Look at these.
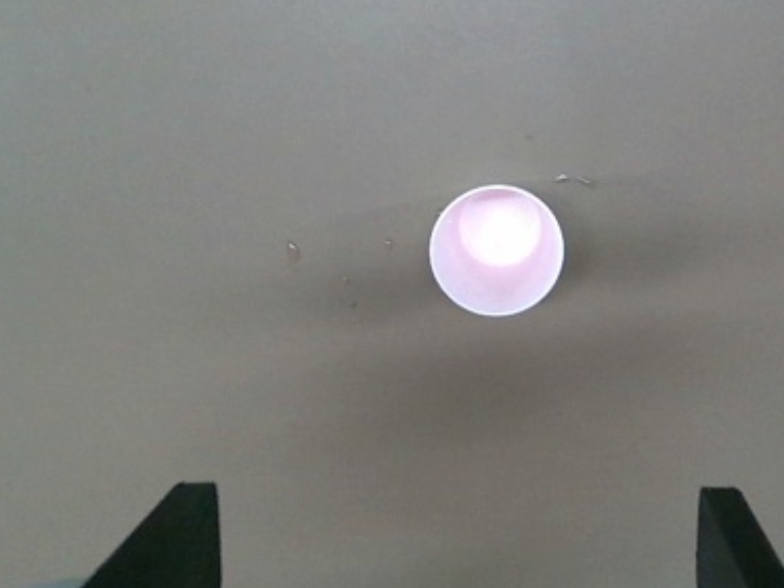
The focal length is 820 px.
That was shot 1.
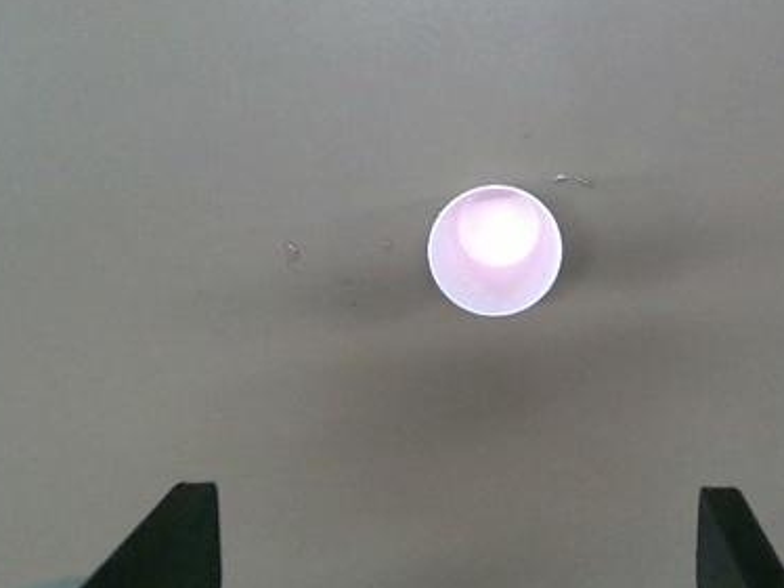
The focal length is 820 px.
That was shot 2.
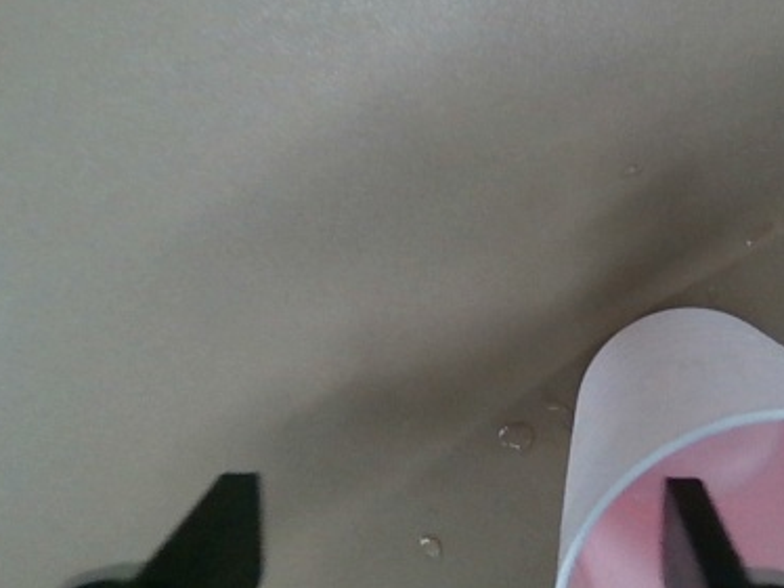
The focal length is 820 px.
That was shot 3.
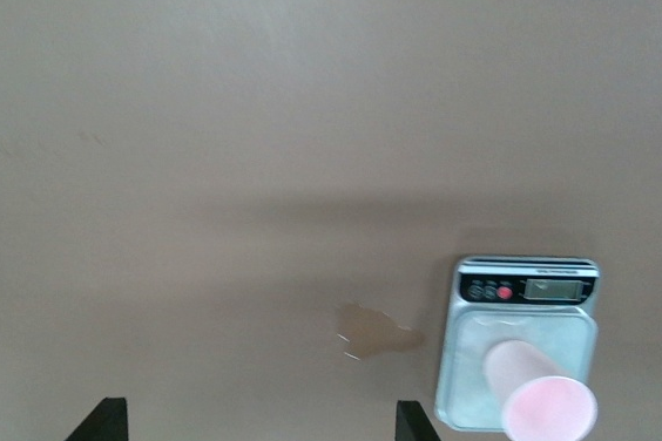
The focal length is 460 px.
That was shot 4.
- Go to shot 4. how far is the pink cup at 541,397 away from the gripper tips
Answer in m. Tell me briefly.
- I'd put it at 0.328 metres.
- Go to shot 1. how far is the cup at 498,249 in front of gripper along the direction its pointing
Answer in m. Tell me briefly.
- Looks like 0.379 metres.
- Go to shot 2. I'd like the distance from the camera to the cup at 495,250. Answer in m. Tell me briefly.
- The camera is 0.543 metres from the cup at 495,250.
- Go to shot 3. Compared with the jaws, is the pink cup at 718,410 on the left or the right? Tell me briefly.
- My answer: right.
